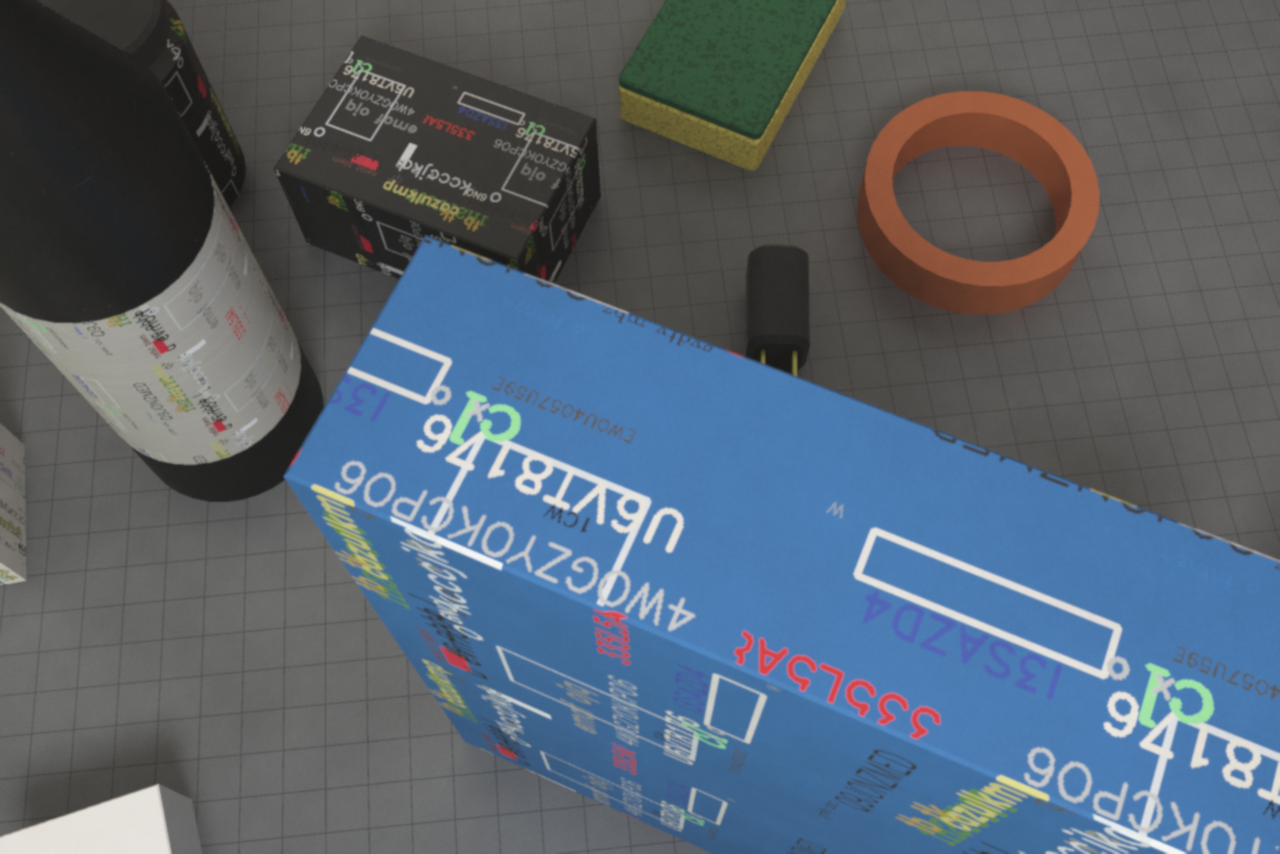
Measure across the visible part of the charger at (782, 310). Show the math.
Actual span ≈ 2.6 cm
Edges: (745, 310), (809, 310)
Span in pixels = 809 - 745 = 64 px
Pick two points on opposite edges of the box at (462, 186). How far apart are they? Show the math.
Actual span ≈ 12.3 cm
Edges: (300, 128), (582, 229)
Span in pixels = √((582 - 300)² + (229 - 128)²) = 300 px
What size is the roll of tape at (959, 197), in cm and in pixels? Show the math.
Actual span ≈ 9.7 cm
Edges: (865, 169), (1088, 236)
Span in pixels = √((1088 - 865)² + (236 - 169)²) = 233 px
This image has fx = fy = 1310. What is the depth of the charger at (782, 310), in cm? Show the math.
Depth = focal length · actual span / span in pixels = 1310 · 2.6 / 64 = 53.2 cm
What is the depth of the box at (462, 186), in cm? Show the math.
Depth = focal length · actual span / span in pixels = 1310 · 12.3 / 300 = 53.7 cm
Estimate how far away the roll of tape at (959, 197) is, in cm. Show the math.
Depth = focal length · actual span / span in pixels = 1310 · 9.7 / 233 = 54.5 cm
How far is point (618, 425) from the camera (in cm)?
25.0
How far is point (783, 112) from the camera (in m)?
0.592
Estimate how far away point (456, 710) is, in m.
0.425
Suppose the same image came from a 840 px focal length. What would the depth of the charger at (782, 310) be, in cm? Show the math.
Depth = focal length · actual span / span in pixels = 840 · 2.6 / 64 = 34.1 cm
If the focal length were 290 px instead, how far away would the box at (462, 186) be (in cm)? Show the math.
Depth = focal length · actual span / span in pixels = 290 · 12.3 / 300 = 11.9 cm
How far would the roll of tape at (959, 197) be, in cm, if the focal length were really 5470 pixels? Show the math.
Depth = focal length · actual span / span in pixels = 5470 · 9.7 / 233 = 227.7 cm
